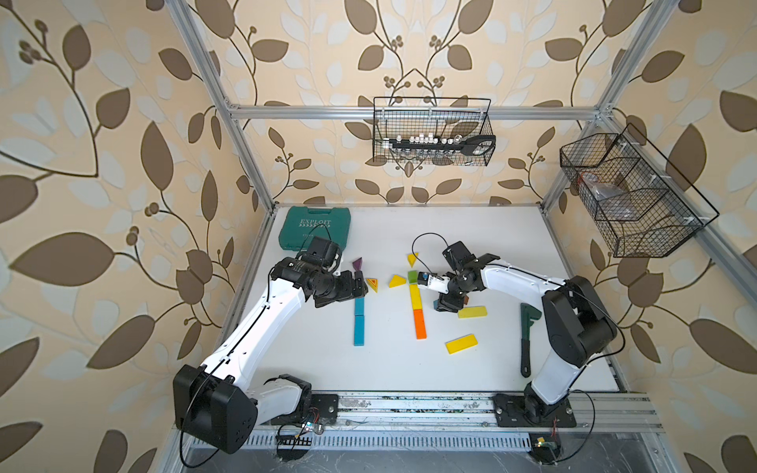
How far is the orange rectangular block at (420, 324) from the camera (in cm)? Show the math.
Real size: about 9.4 cm
Opposite edges: (417, 309), (422, 340)
Apparent size = sqrt((422 - 417)^2 + (340 - 309)^2) = 31 px
Focal length: about 290 px
Depth = focal length * real size / apparent size = 290 * 9.4 / 31 = 87.9 cm
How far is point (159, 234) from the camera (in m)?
0.688
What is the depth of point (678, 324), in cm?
69.3
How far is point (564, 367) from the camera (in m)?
0.540
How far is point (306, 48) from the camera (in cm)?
81.3
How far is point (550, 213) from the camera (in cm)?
126.1
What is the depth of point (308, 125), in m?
0.992
